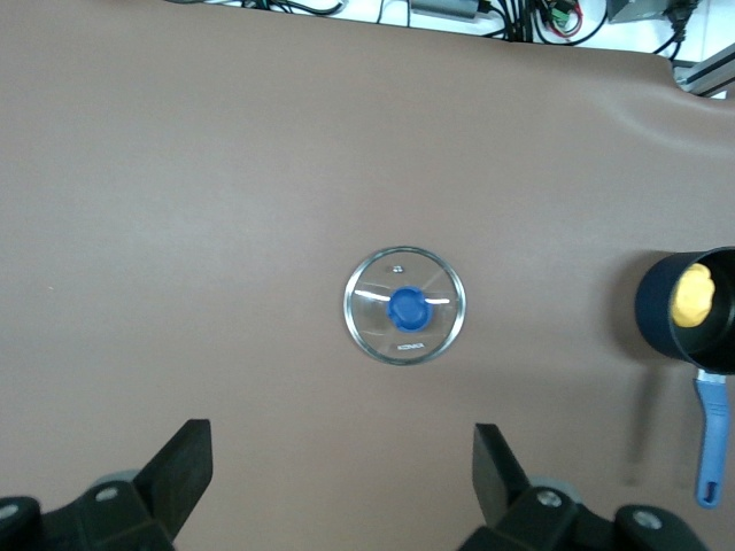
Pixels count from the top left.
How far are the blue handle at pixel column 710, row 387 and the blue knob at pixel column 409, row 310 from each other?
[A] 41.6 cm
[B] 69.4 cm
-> A
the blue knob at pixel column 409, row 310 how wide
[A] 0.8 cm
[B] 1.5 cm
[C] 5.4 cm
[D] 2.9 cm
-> C
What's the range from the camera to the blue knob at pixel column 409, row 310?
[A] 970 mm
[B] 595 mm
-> B
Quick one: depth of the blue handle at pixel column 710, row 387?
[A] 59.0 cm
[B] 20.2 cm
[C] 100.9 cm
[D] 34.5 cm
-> A
